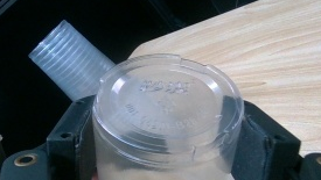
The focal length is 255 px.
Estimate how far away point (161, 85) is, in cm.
9.4
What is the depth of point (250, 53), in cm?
32.4
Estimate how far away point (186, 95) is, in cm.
8.9
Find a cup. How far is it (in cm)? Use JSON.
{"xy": [161, 139], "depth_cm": 7.6}
